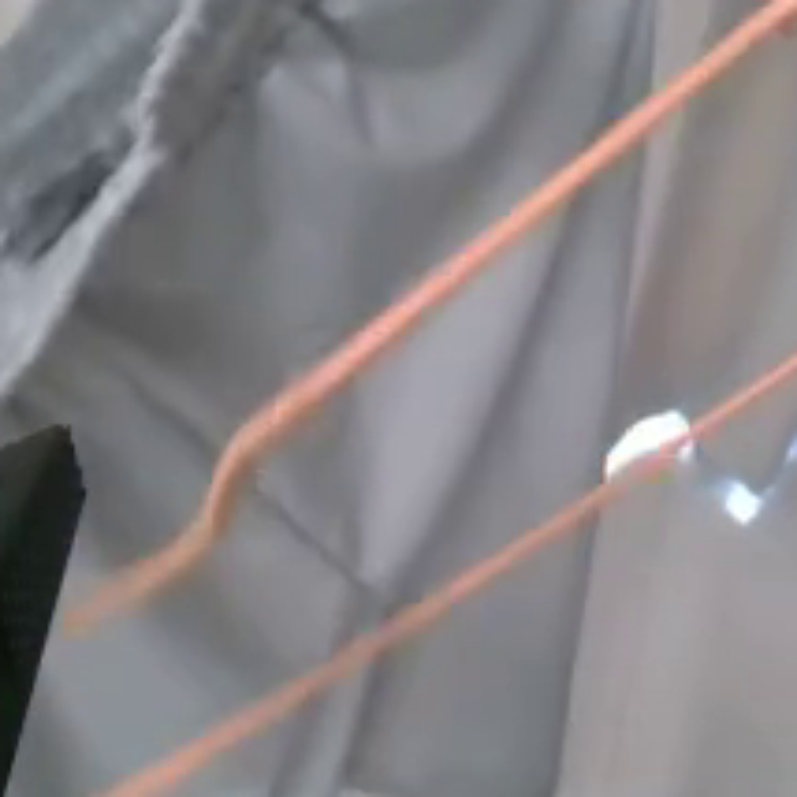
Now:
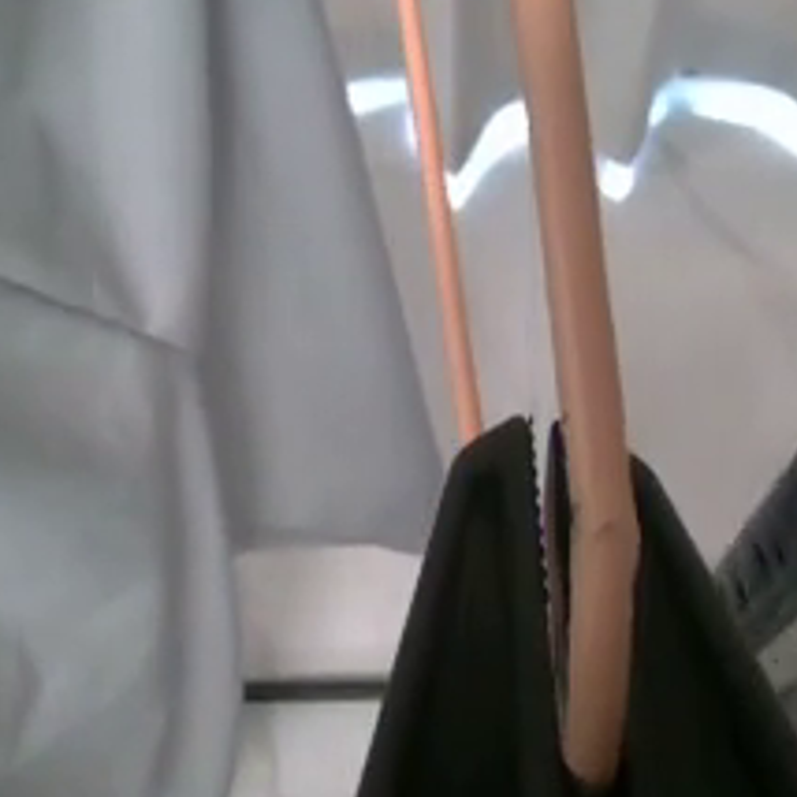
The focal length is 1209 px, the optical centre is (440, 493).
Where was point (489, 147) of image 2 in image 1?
[627, 447]
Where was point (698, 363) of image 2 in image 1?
[788, 694]
